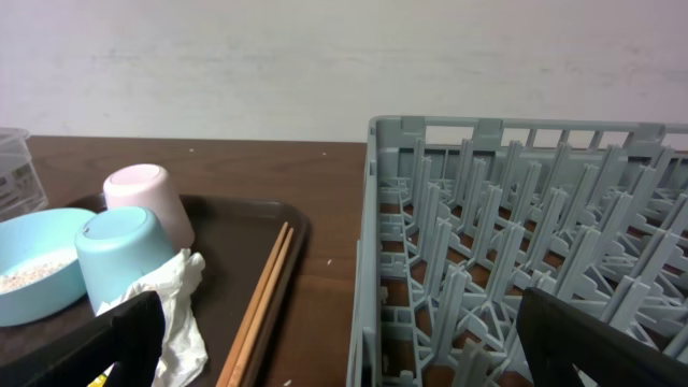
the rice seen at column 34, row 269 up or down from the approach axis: down
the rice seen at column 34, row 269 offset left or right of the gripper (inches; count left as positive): 11.6
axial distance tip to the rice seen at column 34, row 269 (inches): 7.7
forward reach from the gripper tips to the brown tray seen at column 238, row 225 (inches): 10.9
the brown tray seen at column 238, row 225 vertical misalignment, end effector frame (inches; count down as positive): 5.1
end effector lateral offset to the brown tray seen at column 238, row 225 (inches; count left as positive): 4.7
